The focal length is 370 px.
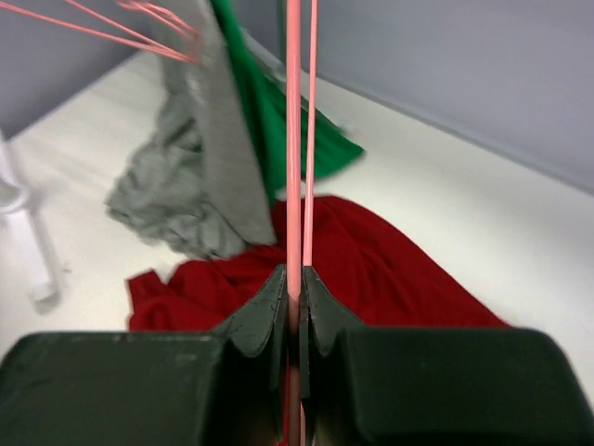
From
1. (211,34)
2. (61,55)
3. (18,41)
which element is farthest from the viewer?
(61,55)

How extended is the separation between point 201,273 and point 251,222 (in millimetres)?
92

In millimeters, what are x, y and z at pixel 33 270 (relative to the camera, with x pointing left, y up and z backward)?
(346, -66, -480)

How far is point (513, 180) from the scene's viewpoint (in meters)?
0.608

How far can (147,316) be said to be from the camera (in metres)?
0.407

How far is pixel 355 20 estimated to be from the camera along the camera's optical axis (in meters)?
0.650

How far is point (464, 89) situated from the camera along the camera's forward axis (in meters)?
0.624

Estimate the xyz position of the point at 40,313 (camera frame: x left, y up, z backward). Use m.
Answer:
(0.332, -0.120, -0.472)

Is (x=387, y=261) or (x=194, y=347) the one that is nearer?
(x=194, y=347)

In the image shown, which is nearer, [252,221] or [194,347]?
[194,347]

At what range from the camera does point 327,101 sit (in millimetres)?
704

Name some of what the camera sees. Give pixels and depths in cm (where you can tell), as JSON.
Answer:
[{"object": "red t-shirt", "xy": [371, 261], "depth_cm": 51.3}, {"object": "hanger wire", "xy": [294, 139]}]

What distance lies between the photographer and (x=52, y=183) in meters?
0.586

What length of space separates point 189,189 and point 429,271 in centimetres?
35.4

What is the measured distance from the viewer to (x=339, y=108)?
0.695 meters

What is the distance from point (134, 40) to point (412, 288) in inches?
29.79

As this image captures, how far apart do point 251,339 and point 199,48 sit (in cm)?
32.3

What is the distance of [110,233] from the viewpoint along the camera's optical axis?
1.765 ft
